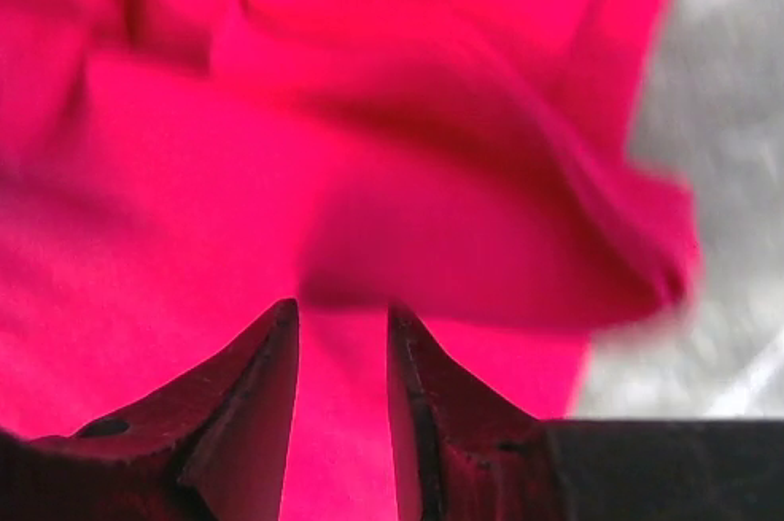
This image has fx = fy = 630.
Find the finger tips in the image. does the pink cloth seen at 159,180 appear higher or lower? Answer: higher
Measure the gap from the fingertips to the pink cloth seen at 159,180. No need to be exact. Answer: 52 millimeters
